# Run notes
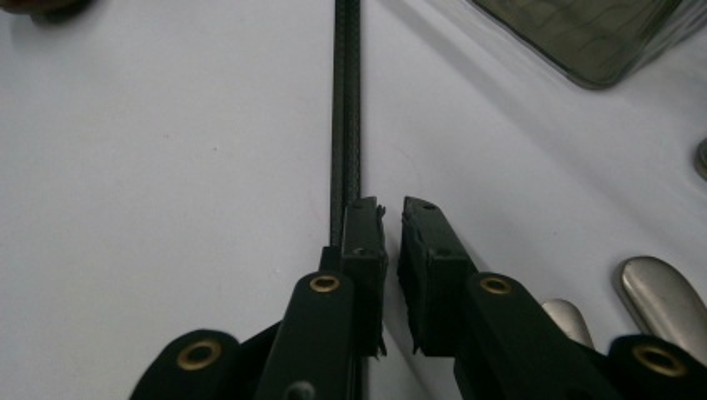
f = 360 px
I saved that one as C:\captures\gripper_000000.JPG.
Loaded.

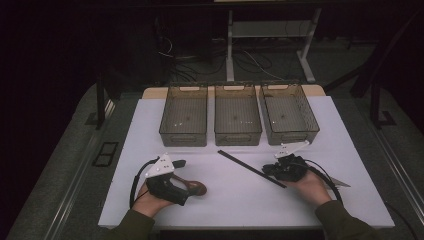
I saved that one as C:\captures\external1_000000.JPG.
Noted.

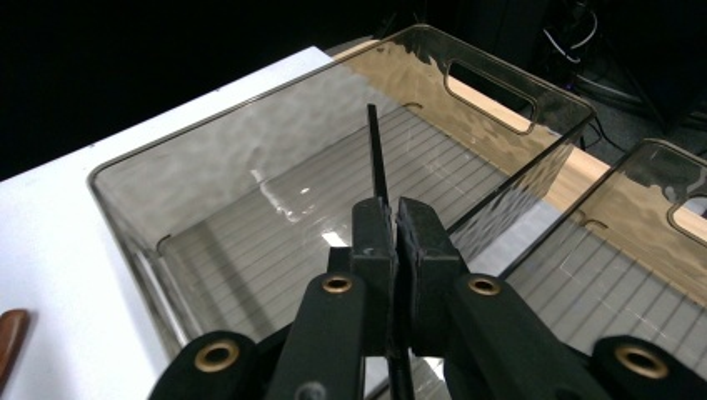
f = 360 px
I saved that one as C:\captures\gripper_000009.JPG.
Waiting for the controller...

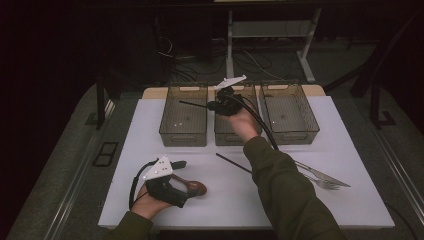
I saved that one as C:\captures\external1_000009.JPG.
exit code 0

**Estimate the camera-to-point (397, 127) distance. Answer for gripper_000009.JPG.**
around 32.5 centimetres

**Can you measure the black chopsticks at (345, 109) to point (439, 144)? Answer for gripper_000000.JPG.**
around 3.9 centimetres

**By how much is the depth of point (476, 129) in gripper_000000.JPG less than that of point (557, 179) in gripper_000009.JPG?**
14.7 centimetres

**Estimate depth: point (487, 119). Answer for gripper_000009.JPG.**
around 29.2 centimetres

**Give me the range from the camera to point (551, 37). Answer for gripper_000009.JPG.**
around 120.2 centimetres

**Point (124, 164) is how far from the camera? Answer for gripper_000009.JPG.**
around 20.6 centimetres

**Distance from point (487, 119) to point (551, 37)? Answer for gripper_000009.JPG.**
around 116.7 centimetres

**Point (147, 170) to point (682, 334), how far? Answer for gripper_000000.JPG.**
around 17.7 centimetres

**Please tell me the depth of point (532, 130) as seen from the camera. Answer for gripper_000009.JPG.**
around 25.8 centimetres

